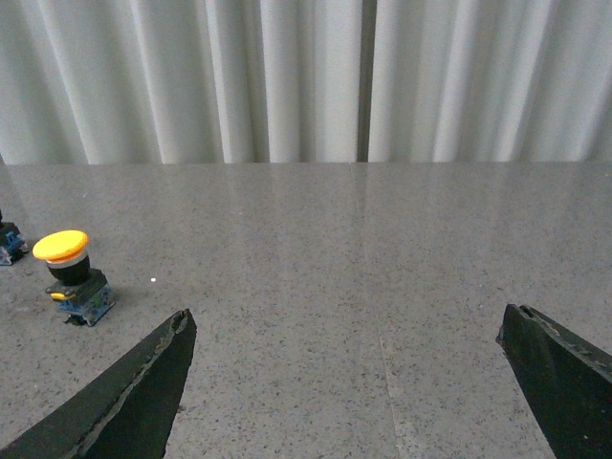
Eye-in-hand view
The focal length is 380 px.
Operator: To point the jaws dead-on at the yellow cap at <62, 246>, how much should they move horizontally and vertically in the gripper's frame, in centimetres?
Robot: Left by 20.0cm and down by 8.7cm
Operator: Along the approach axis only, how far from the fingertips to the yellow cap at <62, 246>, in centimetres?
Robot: 17.5cm
